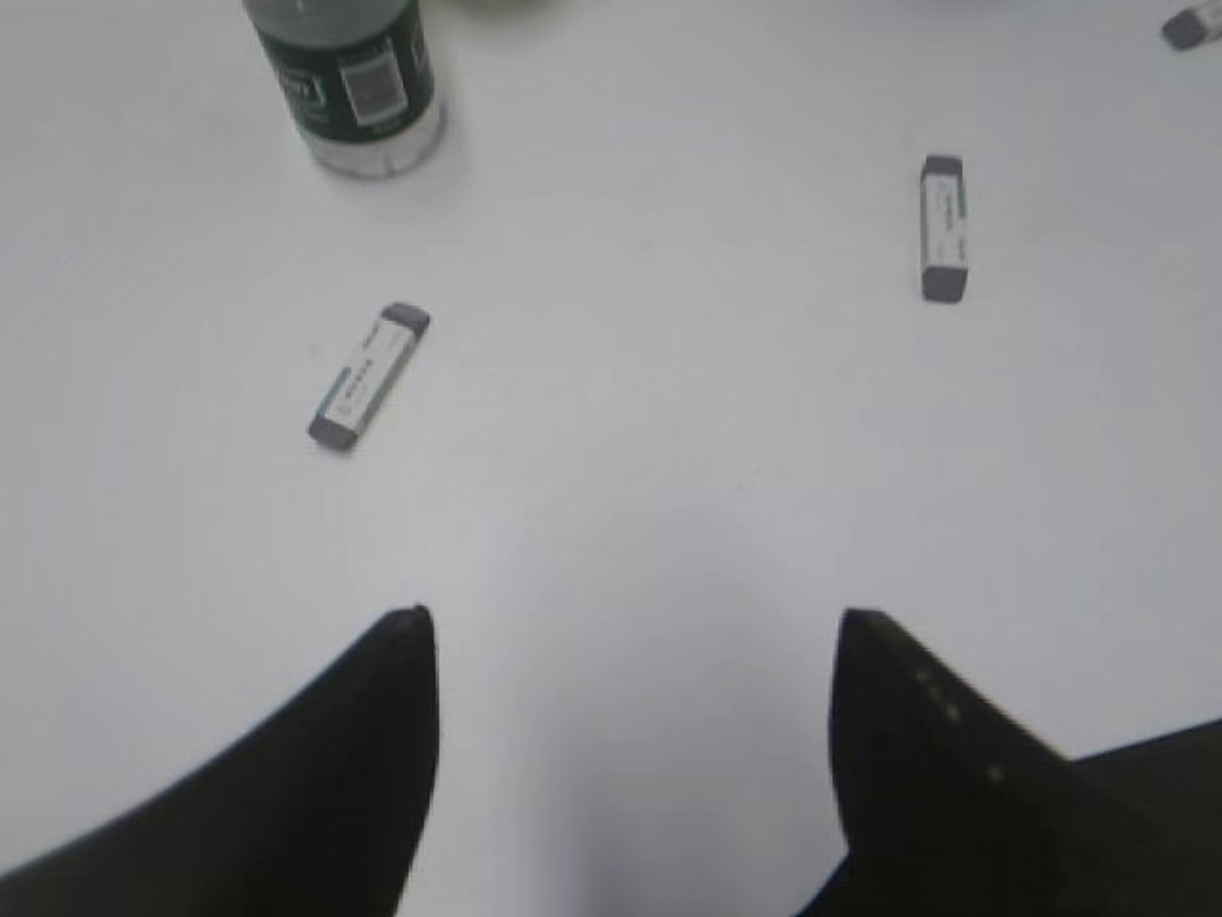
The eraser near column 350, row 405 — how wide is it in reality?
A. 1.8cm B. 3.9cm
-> A.
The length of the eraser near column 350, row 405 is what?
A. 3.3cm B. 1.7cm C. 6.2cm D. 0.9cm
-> C.
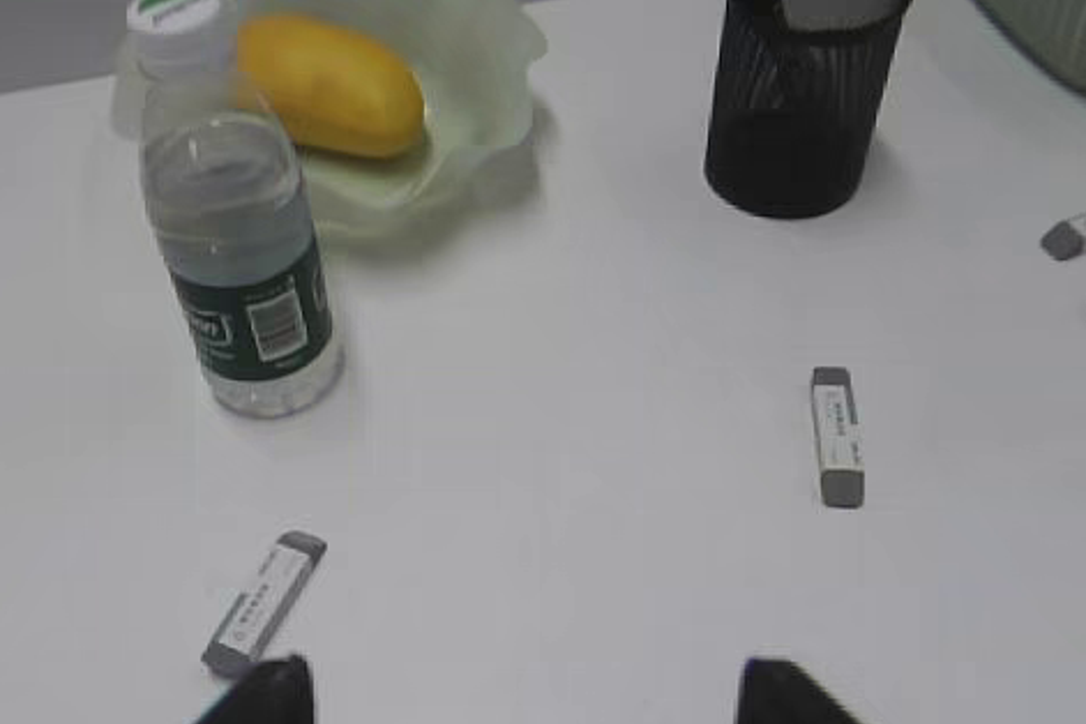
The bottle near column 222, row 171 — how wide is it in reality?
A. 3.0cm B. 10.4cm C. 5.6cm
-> C.
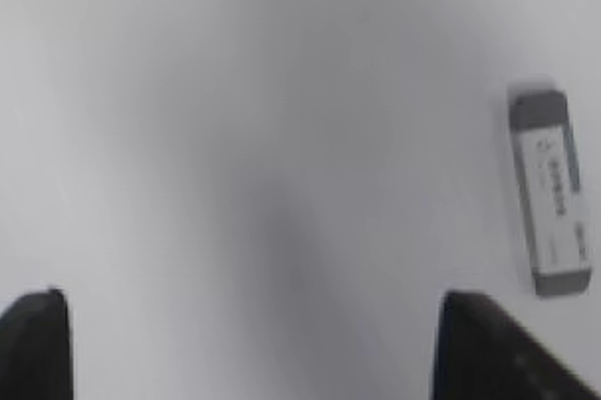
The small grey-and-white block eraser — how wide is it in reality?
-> 1.7cm
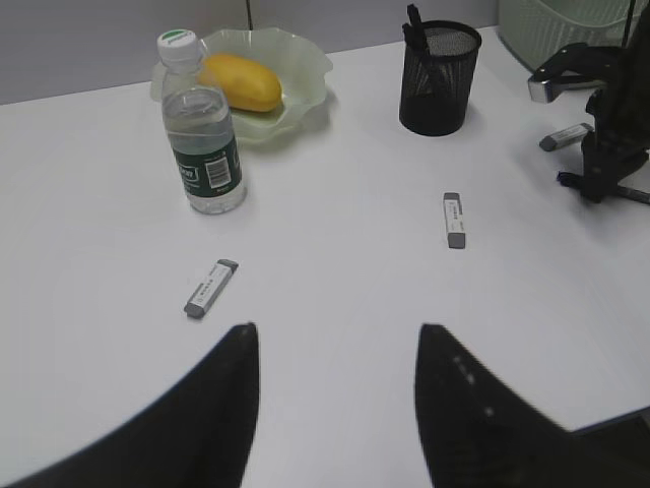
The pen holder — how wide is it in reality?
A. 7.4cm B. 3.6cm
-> A.
